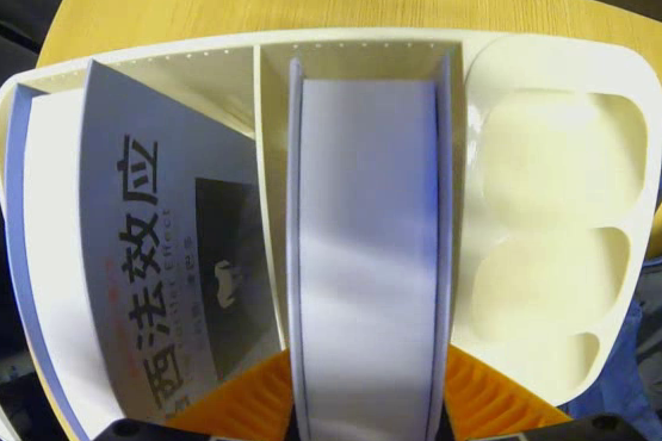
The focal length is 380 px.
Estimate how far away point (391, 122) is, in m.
0.095
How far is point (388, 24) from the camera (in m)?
0.301
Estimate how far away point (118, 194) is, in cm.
8.8
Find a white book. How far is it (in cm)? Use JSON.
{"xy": [367, 172], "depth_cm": 9.4}
